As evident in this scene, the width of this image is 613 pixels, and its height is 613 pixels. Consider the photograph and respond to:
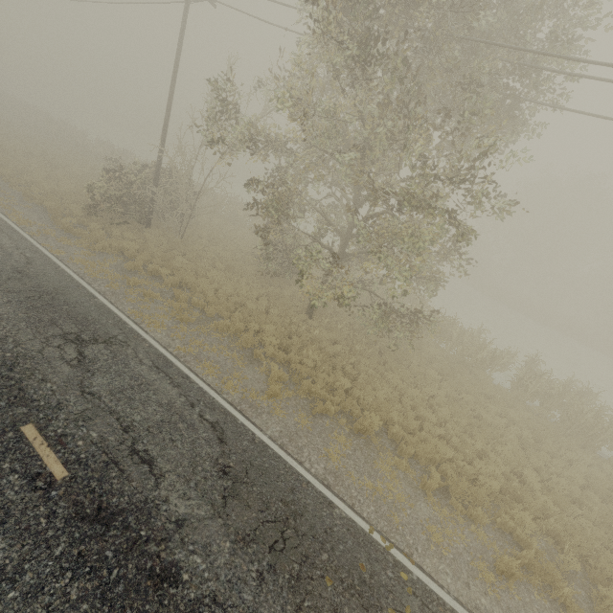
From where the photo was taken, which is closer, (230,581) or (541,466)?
(230,581)

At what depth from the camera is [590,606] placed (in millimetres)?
7082

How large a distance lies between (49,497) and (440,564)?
7.88 m

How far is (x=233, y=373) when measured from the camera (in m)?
9.95

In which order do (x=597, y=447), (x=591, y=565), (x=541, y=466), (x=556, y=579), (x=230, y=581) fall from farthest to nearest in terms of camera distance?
(x=597, y=447), (x=541, y=466), (x=591, y=565), (x=556, y=579), (x=230, y=581)

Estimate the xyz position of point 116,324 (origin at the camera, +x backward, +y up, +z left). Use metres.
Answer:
(-9.84, -0.57, 6.11)

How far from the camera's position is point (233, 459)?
7.07 m

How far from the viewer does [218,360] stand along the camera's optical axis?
404 inches

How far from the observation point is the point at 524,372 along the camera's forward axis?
15.5m

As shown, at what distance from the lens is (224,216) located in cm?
2647

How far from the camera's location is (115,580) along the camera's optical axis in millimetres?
4629

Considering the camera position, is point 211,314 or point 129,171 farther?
point 129,171

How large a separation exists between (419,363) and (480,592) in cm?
919

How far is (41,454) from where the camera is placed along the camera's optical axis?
5785mm

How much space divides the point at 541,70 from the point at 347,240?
7.88 meters

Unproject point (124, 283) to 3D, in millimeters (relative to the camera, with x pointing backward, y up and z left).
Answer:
(-12406, 911, 7386)

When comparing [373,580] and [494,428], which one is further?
[494,428]

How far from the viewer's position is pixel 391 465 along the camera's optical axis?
340 inches

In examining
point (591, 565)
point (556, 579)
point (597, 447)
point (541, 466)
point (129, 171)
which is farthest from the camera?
point (129, 171)

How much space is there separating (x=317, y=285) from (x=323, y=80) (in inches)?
302

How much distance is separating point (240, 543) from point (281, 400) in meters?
4.21
